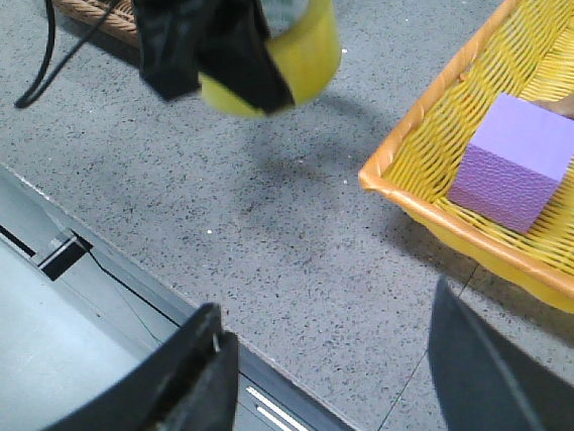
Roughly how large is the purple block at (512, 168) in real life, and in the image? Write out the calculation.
Actual span ≈ 8.1 cm
Endpoints: (491, 219), (538, 107)
Span in the image = √((538 - 491)² + (219 - 107)²) = 121 px
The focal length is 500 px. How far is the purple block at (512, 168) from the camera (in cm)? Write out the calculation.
Depth = focal length × actual span / span in the image = 500 × 8.1 / 121 = 33.5 cm
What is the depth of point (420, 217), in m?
0.294
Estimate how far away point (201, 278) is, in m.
0.351
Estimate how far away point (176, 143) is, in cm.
43.0
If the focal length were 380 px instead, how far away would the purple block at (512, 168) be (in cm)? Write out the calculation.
Depth = focal length × actual span / span in the image = 380 × 8.1 / 121 = 25.4 cm
